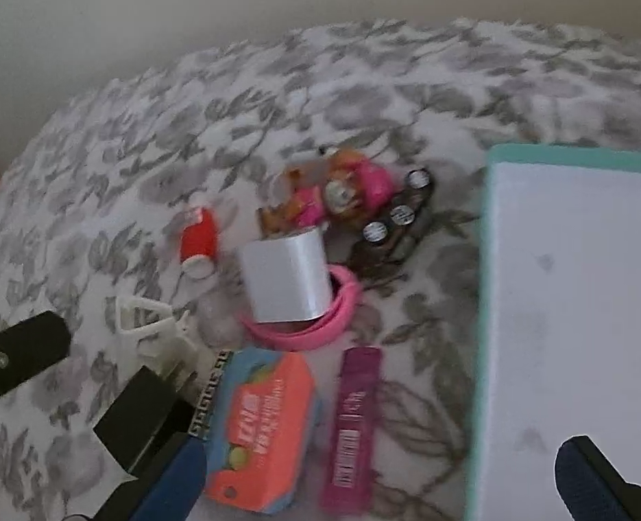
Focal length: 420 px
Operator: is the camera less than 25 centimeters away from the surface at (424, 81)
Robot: Nope
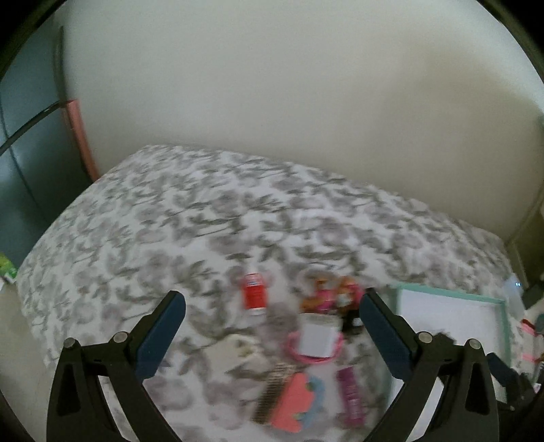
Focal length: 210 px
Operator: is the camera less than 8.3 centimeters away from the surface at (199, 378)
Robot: Nope
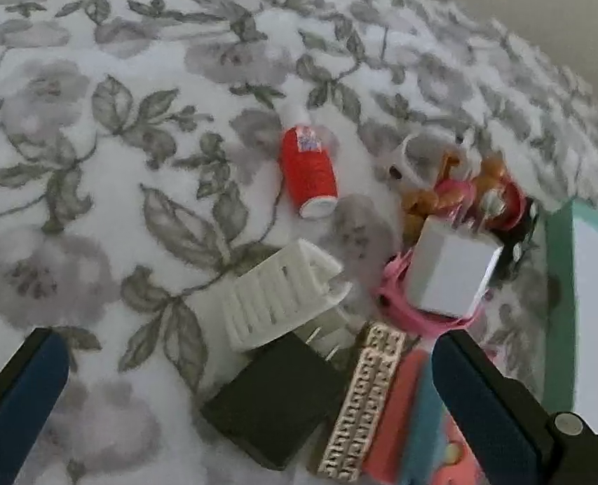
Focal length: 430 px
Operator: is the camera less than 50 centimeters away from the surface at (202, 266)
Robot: Yep
